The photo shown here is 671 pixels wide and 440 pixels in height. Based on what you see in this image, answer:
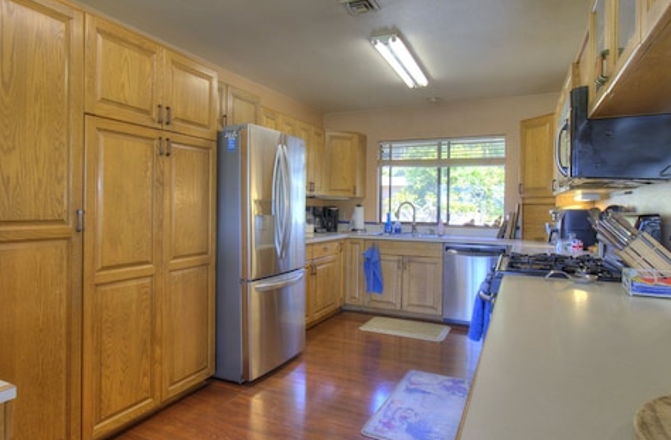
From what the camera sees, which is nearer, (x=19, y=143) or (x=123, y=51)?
(x=19, y=143)

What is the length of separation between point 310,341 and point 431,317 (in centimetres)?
138

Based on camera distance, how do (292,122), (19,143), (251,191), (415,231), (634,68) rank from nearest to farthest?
1. (634,68)
2. (19,143)
3. (251,191)
4. (292,122)
5. (415,231)

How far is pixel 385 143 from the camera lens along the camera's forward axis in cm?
519

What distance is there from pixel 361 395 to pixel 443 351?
1084mm

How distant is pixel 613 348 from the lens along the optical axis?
0.93 m

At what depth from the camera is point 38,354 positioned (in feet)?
5.43

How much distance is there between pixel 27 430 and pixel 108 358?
0.41 metres

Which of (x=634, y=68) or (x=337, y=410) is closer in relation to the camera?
(x=634, y=68)

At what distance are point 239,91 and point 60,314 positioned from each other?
6.26 feet

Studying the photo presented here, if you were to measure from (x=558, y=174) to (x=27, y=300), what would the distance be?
3.02 metres

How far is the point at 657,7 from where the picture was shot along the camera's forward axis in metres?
0.91

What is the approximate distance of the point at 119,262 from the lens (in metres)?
2.00

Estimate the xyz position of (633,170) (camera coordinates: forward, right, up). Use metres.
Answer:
(1.72, 1.21, 0.20)

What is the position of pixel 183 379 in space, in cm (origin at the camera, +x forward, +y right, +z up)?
(241, -91, -96)

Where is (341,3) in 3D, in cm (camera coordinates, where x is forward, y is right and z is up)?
(247, 3, 130)

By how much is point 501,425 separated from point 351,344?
9.90 ft

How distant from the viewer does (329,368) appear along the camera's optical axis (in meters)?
2.97

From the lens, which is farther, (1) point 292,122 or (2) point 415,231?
(2) point 415,231

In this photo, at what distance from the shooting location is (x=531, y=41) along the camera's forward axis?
305 cm

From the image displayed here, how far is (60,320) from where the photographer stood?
1732 millimetres

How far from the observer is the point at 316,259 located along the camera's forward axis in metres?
3.93

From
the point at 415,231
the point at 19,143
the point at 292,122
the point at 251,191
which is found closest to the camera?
the point at 19,143
